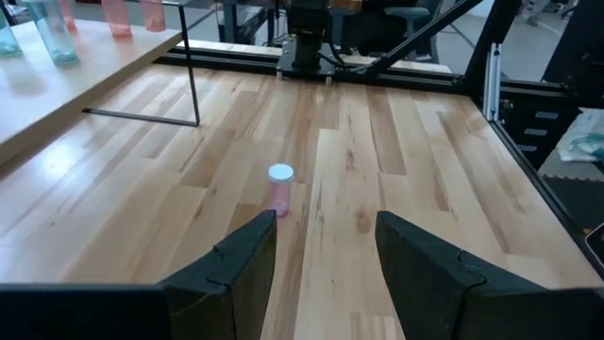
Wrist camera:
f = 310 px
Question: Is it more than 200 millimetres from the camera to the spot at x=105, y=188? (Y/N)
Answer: Y

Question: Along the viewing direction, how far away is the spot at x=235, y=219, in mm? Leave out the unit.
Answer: 352

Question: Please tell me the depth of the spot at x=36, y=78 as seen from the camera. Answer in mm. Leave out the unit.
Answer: 268

